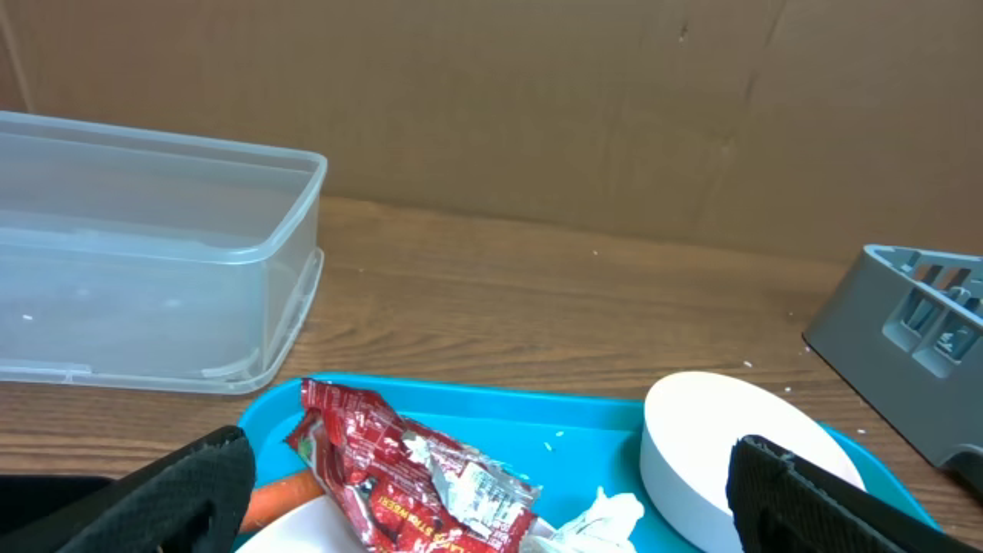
**In a horizontally flipped print of this photo, which half, left or right, should you tell a friend to check for the carrot?
[a] right
[b] left**
a

**Which way should the camera turn, left or right, for the carrot to leave the frame before whatever is at the centre of the current view does?
[a] left
[b] right**
b

**Would a small move of the gripper to the camera's right take it farther from the red crinkled wrapper?
[a] yes
[b] no**
a

**Should someone who says the red crinkled wrapper appears right of the gripper in the wrist camera view be corrected?
[a] yes
[b] no**
a

